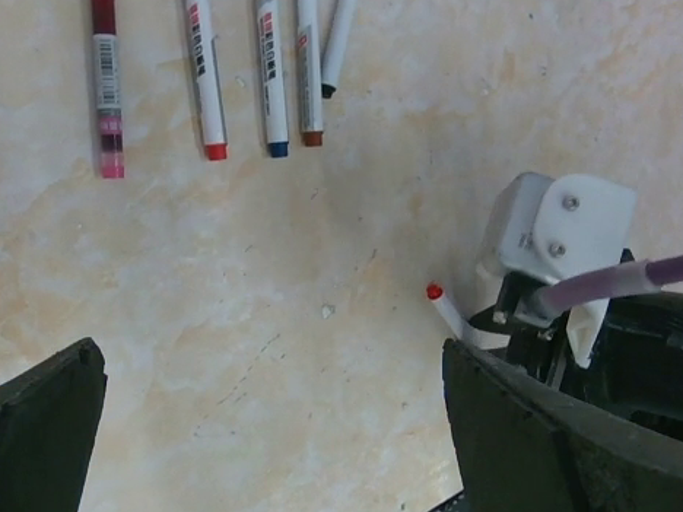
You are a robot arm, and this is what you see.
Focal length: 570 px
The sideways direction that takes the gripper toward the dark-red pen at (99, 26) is left.
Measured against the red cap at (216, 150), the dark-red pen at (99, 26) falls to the left in the image.
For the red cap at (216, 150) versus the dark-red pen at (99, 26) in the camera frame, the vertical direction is down.
